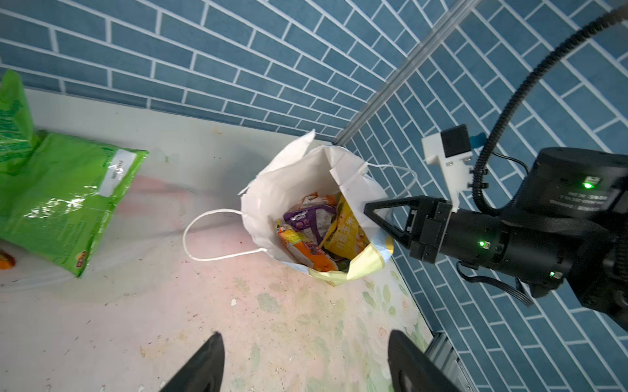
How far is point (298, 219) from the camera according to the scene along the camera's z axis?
395mm

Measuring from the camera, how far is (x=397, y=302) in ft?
2.110

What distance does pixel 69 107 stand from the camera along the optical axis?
35.9 centimetres

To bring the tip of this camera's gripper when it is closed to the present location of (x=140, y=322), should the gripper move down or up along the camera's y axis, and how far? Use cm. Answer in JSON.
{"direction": "down", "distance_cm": 9.0}

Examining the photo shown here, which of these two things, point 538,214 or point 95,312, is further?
point 95,312

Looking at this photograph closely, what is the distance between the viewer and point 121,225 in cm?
33.0

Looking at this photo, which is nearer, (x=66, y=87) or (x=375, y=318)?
(x=66, y=87)

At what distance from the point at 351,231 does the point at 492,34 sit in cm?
63.3

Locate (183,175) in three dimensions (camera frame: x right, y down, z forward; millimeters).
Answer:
(-239, -62, 426)

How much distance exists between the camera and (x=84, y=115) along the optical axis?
36.8 cm

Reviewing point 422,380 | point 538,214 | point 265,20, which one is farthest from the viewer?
point 265,20

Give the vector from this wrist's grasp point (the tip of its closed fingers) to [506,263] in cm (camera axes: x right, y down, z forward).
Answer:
(19.9, -0.1, 12.3)

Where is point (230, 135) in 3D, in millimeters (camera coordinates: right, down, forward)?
(-192, -173, 549)

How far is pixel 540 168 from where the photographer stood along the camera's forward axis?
19.0 centimetres

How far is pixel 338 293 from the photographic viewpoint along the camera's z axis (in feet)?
1.711

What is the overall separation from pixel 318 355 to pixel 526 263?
0.354m

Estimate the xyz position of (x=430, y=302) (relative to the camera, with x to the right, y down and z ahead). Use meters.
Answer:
(0.407, 0.285, 0.725)

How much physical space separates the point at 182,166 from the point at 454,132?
17.73 inches

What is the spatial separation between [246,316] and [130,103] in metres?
0.454

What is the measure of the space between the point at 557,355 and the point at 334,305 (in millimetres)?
561

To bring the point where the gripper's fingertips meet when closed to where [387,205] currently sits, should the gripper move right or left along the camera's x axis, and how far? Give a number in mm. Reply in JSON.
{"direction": "right", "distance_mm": 106}

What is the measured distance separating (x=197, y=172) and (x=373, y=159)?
606 millimetres

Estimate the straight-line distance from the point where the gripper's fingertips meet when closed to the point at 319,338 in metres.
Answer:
0.393

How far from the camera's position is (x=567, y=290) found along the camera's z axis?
511mm

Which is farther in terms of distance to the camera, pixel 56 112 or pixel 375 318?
pixel 375 318

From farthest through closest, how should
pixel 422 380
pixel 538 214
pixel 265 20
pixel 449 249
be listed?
pixel 265 20, pixel 449 249, pixel 538 214, pixel 422 380

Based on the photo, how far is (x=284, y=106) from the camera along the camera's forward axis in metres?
0.627
